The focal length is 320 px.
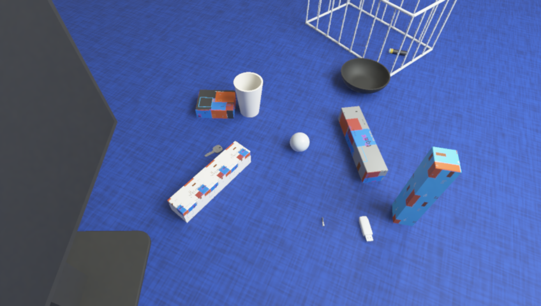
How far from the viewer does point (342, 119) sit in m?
0.746

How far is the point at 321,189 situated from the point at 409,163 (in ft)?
0.696

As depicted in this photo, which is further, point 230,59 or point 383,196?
point 230,59

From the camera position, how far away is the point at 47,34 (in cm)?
41.8

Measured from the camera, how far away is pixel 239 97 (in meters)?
0.724

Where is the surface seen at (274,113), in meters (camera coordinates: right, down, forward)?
(0.010, -0.097, 0.783)

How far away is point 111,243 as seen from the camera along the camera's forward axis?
0.569m

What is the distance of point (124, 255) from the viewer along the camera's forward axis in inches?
21.89

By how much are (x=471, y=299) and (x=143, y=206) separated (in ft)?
2.009

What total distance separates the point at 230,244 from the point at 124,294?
0.188 metres

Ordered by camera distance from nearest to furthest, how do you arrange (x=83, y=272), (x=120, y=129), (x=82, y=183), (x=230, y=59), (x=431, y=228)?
(x=82, y=183) → (x=83, y=272) → (x=431, y=228) → (x=120, y=129) → (x=230, y=59)

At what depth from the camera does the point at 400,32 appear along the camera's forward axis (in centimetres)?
100.1

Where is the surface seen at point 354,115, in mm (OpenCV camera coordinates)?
(193, -86, 729)

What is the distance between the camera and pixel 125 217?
61.0 centimetres

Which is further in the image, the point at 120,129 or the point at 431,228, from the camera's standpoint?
the point at 120,129

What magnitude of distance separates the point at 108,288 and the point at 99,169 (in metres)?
0.200

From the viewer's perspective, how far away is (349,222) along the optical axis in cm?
61.3
